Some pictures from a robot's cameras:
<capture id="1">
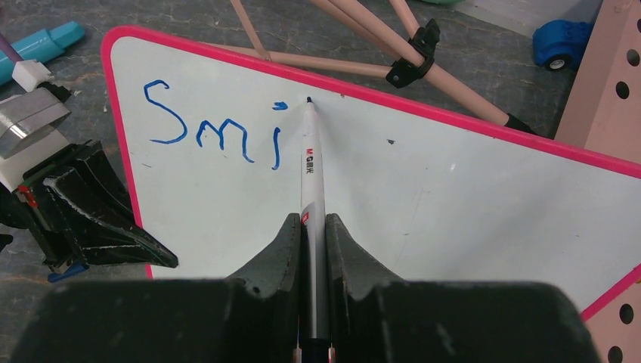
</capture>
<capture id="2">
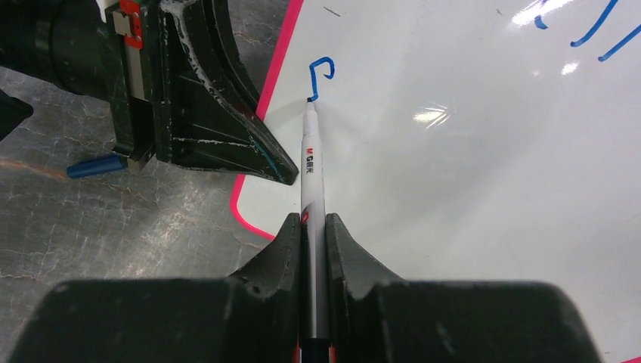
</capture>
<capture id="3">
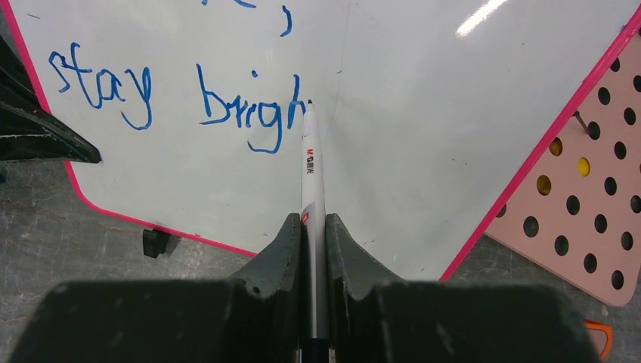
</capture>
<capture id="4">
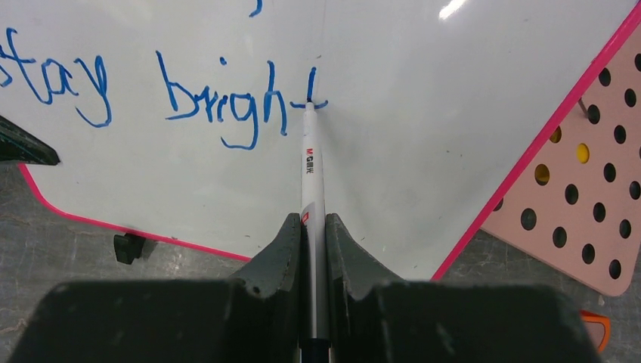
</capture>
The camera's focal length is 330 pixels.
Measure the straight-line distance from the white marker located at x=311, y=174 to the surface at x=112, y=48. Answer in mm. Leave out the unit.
141

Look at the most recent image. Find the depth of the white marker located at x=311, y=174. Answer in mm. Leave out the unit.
145

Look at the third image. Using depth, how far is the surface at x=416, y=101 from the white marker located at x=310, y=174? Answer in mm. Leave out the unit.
87

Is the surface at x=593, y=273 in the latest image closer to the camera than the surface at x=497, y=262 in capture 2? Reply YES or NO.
NO.

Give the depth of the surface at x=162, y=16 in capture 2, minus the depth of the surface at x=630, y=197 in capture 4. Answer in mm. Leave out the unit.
-187

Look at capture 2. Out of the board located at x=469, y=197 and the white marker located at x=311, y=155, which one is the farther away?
board

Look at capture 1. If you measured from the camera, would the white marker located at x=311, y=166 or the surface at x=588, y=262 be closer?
white marker located at x=311, y=166

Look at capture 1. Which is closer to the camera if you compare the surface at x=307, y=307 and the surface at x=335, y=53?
surface at x=307, y=307

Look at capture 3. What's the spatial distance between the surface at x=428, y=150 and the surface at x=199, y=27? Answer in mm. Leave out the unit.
158

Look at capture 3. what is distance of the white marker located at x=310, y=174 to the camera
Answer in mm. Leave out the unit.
147

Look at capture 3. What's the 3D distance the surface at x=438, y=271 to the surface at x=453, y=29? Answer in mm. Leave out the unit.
192

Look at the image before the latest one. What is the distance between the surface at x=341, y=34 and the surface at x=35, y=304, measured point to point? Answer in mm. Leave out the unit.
177

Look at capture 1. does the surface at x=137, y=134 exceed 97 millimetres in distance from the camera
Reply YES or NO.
YES.

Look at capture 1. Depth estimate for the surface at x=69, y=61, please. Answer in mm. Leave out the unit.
437

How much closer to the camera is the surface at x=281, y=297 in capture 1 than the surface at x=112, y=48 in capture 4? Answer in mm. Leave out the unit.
119

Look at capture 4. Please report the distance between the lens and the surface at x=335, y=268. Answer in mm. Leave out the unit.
85

